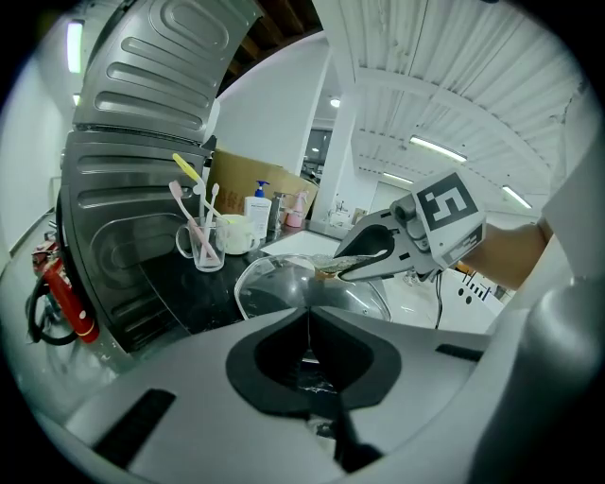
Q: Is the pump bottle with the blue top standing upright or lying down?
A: The pump bottle is standing upright.
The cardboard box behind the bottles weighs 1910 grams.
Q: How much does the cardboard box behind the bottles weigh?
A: The cardboard box weighs 1910 grams.
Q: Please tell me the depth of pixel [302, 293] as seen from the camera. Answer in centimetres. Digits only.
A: 27.2
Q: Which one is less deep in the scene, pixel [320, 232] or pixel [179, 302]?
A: pixel [179, 302]
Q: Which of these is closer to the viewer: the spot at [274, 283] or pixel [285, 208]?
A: spot at [274, 283]
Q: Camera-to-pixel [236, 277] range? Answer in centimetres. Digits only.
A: 27.6
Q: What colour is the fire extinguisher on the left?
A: The fire extinguisher is red.
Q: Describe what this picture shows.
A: A fisheye view from a gripper shows a dark counter with toothbrushes in a clear cup, a mug, a pump bottle and a clear, rounded glass-like object, with a second gripper carrying a black-and-white marker reaching in from the right.
